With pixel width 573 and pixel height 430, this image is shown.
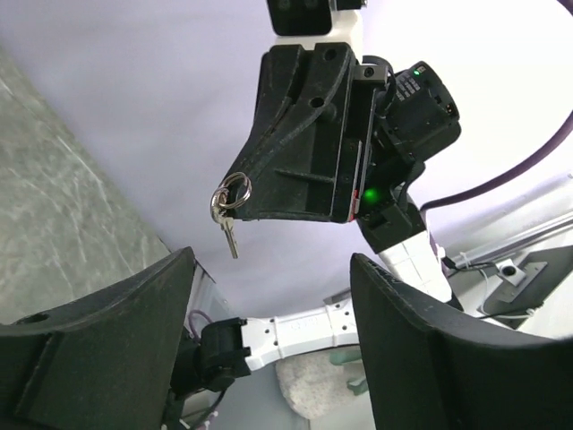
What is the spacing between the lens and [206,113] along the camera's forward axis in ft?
2.149

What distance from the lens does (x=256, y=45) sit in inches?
23.88

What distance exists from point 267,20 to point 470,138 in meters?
0.465

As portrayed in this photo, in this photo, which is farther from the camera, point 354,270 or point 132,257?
point 132,257

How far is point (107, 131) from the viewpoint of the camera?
2.174 feet

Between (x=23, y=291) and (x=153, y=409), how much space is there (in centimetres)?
40.5

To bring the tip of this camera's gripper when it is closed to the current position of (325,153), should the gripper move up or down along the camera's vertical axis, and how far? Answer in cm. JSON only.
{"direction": "up", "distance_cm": 5.4}

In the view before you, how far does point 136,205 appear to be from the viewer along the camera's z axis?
703mm

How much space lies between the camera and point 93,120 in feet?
2.143

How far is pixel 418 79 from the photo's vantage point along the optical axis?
260 mm

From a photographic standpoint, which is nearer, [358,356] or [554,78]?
[554,78]

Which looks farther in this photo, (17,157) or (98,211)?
(98,211)

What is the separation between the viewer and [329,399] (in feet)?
3.003

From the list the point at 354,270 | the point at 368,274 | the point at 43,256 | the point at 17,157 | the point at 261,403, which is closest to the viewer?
the point at 368,274

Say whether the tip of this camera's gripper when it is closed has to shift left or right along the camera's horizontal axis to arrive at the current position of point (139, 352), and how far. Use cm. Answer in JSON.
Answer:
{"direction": "left", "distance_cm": 3.4}

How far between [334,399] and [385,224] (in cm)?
74.9

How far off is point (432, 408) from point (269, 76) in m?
0.182

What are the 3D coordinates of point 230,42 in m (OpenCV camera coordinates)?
(-0.095, -0.302, 0.603)

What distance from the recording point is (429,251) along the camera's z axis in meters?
0.385

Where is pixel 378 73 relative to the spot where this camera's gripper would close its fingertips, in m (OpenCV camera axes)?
(0.060, -0.101, 0.053)

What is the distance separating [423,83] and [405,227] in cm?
13.8

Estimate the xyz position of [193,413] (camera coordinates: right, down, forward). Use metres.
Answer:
(-0.150, 0.321, 0.570)

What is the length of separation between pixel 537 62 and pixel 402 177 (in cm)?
57.0

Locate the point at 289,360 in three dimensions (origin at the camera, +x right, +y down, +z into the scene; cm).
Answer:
(1.1, 36.8, 89.9)

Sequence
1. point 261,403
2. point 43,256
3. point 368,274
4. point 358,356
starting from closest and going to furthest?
point 368,274, point 43,256, point 261,403, point 358,356

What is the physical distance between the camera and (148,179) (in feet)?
2.328

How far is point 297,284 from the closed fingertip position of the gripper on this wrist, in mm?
714
